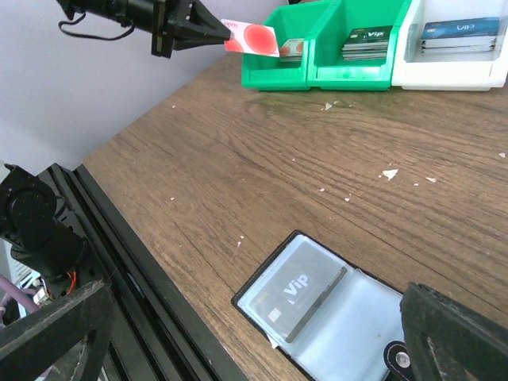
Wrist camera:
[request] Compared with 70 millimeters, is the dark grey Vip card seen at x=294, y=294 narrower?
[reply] yes
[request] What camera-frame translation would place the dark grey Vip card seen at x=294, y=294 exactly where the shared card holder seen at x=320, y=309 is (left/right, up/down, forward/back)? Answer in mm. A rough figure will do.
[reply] right by 21 millimeters, down by 8 millimeters, back by 17 millimeters
